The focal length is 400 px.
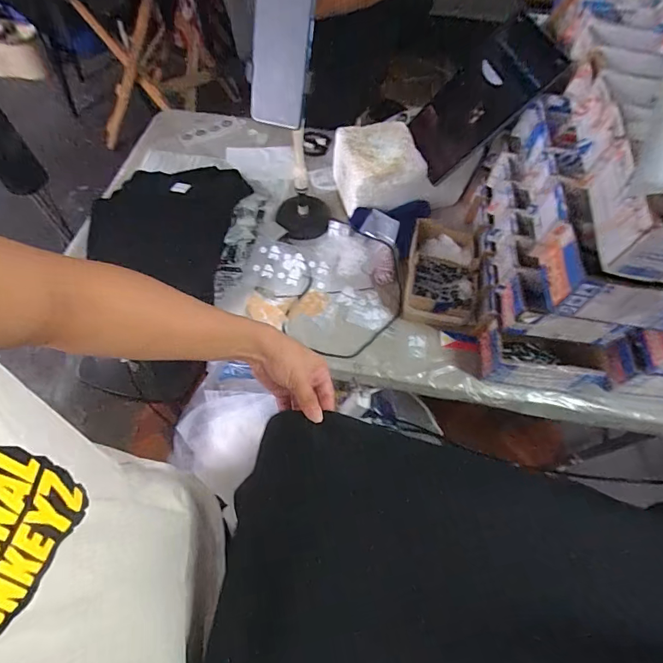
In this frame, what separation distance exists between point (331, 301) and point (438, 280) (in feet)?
0.626

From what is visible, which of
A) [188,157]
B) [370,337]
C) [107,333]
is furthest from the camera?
[188,157]

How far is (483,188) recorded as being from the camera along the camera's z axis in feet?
2.453

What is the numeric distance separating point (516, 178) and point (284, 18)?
421mm

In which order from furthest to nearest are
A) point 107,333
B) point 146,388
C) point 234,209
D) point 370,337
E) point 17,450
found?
point 146,388 > point 234,209 > point 370,337 > point 107,333 > point 17,450

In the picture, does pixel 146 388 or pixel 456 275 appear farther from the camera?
pixel 146 388

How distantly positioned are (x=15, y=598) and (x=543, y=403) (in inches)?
25.85

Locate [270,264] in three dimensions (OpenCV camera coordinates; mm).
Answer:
(-112, -123, 730)

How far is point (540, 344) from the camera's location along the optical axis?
2.103ft

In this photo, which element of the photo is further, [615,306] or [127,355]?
[615,306]

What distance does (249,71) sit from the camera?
21.45 inches

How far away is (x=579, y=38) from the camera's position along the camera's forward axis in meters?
0.581

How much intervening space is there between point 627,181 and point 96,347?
22.03 inches

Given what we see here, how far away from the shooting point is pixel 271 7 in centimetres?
46.1

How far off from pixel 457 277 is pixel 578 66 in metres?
0.334

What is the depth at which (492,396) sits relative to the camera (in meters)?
0.632

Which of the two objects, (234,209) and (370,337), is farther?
(234,209)

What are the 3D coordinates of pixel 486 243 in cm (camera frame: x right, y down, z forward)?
(26.6, -15.1, 68.3)

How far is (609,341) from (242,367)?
2.088 feet

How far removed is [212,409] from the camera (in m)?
0.877

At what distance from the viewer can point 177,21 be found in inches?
85.76

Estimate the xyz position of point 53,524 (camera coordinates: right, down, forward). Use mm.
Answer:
(-134, 93, 192)

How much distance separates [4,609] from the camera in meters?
0.163
